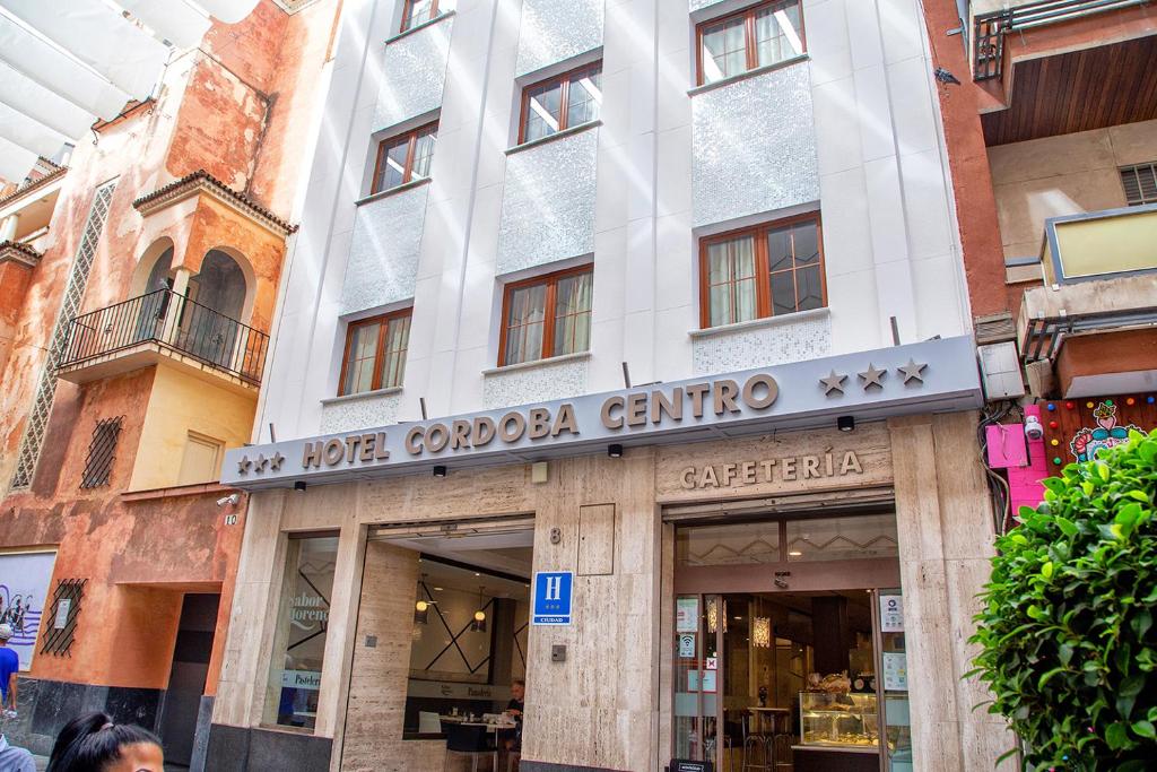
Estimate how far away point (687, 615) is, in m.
8.809
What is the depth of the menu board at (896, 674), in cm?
749.2
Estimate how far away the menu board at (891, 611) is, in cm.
774.6
